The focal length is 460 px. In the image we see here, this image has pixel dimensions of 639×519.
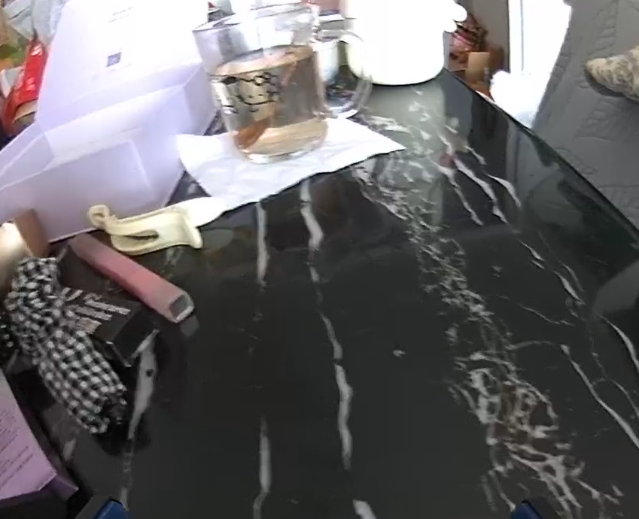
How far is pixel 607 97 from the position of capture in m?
0.428

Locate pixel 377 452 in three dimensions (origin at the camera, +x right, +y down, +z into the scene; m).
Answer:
(0.020, 0.064, 0.145)

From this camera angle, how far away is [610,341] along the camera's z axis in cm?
16.5

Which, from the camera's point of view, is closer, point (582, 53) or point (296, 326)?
point (296, 326)

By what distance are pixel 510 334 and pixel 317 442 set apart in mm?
90

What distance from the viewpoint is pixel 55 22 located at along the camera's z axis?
58.9 centimetres

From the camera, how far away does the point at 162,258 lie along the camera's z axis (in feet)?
0.866

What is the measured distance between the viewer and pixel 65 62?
48.7 cm

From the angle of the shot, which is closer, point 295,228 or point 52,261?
point 52,261

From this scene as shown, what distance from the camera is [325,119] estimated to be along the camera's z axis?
335mm

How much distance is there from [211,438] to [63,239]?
0.784 feet

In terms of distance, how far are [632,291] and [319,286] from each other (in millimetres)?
152

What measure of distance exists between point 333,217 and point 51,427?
7.28 inches

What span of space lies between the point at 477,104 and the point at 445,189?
0.171 metres

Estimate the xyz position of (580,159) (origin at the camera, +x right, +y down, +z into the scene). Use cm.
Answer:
(29.4, -12.9, 46.6)

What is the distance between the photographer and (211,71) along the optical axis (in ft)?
0.985

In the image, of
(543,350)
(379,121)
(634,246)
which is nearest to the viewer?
(543,350)

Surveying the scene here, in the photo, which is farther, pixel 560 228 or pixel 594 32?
pixel 594 32

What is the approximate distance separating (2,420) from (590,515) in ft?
0.757

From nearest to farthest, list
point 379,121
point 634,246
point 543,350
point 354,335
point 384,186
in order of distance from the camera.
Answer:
point 543,350, point 354,335, point 634,246, point 384,186, point 379,121

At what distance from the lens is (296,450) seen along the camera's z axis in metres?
0.150

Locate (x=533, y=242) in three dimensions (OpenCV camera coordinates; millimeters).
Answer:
(109, -13, 222)

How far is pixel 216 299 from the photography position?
22.3cm
